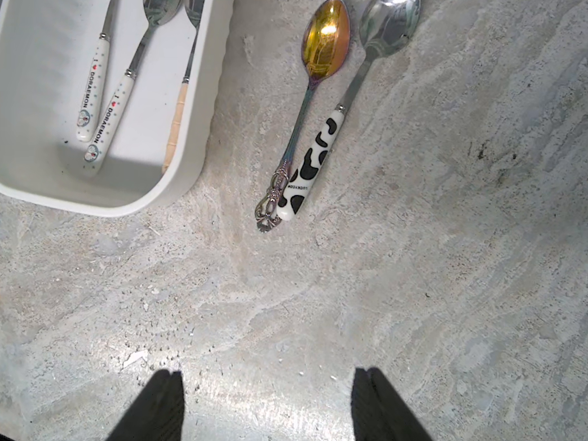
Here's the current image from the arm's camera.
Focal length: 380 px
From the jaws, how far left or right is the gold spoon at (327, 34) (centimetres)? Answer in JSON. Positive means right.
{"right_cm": 4.8}
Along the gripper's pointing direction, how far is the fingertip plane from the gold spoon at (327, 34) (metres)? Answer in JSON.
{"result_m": 0.215}
